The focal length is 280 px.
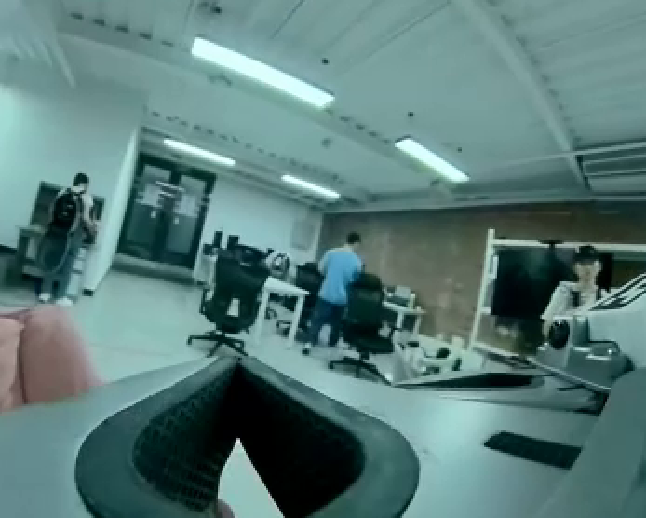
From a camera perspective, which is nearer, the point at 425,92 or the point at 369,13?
the point at 369,13

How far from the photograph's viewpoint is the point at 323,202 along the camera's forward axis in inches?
206.45

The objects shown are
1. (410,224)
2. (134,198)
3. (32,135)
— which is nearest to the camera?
(32,135)

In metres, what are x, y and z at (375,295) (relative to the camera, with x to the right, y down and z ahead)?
(0.615, 0.427, 3.467)

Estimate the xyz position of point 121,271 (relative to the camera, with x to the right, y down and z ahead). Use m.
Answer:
(-3.385, 0.304, 4.034)

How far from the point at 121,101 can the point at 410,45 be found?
3.427 m

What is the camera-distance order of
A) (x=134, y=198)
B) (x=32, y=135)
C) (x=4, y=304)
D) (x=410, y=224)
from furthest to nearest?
(x=410, y=224)
(x=134, y=198)
(x=32, y=135)
(x=4, y=304)

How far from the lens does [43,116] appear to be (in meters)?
2.046

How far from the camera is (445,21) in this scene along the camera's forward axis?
1.601m

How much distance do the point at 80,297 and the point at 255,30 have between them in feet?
11.460

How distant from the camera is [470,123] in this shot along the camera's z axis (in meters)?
2.868

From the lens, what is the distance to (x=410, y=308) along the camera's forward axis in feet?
15.618

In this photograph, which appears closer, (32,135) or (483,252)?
(32,135)

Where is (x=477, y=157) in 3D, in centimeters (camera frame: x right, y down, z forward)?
(209.1, -124.8, 359.5)

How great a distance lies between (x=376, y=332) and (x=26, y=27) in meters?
5.341

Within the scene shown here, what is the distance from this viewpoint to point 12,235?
2.031 m

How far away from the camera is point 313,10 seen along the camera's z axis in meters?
1.629

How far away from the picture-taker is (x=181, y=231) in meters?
4.392

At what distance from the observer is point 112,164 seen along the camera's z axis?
2.739m

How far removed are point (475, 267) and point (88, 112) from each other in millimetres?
5766

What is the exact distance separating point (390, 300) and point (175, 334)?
350.5cm

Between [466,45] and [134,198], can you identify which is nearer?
[466,45]

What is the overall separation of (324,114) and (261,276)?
1.975 metres
